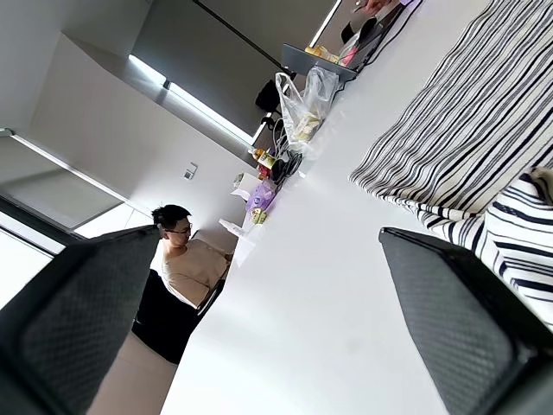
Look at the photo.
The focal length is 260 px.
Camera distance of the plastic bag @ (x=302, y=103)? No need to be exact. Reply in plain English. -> The plastic bag @ (x=302, y=103) sits 89cm from the camera.
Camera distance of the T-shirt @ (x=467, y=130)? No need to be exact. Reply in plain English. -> The T-shirt @ (x=467, y=130) sits 23cm from the camera.
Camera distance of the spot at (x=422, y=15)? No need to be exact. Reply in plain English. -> The spot at (x=422, y=15) sits 56cm from the camera.
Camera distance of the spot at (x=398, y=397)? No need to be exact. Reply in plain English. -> The spot at (x=398, y=397) sits 16cm from the camera.
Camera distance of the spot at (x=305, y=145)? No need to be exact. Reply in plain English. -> The spot at (x=305, y=145) sits 93cm from the camera.
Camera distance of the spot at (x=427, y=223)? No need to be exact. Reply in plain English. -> The spot at (x=427, y=223) sits 19cm from the camera.
